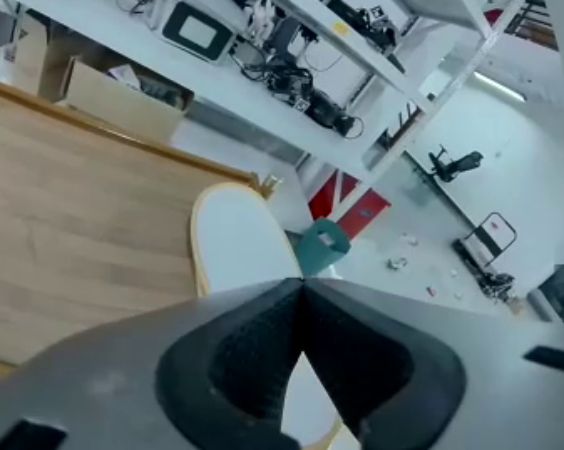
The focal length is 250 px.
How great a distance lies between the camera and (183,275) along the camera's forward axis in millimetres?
260

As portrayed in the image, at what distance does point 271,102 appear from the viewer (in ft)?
3.210

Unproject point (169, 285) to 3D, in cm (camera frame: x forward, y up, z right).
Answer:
(24.5, -6.2, -10.8)

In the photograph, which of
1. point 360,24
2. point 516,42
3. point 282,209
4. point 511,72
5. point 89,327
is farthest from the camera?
point 511,72

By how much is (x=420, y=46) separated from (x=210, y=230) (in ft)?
4.921

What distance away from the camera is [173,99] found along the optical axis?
0.909 metres

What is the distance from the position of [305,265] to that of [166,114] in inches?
34.99

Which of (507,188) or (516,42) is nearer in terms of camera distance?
(516,42)

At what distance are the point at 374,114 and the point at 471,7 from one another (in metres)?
0.787

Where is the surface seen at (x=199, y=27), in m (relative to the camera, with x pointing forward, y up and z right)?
(0.699, 0.678, -0.308)

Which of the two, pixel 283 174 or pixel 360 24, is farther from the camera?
pixel 283 174

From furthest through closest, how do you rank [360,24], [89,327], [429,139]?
[429,139]
[360,24]
[89,327]

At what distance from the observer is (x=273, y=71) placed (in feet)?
3.501

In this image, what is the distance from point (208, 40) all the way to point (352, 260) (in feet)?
5.263

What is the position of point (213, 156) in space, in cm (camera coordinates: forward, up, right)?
(127.0, 34.7, -36.3)

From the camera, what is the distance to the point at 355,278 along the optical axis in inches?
66.31

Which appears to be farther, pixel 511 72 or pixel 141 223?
pixel 511 72

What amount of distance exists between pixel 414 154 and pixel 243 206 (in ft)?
17.277

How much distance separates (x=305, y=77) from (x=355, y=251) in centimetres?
131.9

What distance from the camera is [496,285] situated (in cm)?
284.3

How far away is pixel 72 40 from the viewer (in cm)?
60.4

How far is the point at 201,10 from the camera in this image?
651mm

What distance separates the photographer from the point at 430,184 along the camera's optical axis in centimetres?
423.5
